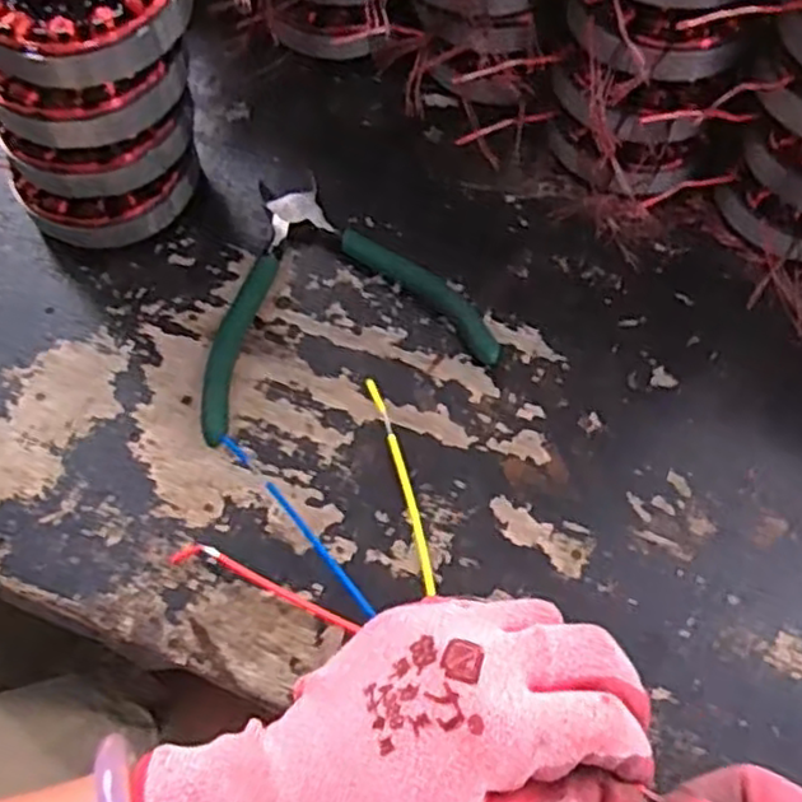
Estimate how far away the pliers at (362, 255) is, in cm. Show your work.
Edges: (207, 355), (501, 353)
True size across the line of sight: about 14.3 cm
Size in the image = sqrt((501 - 207)^2 + (355 - 353)^2) = 294 px
Focal length: about 840 px
Depth = focal length * true size / size in the image = 840 * 14.3 / 294 = 40.9 cm
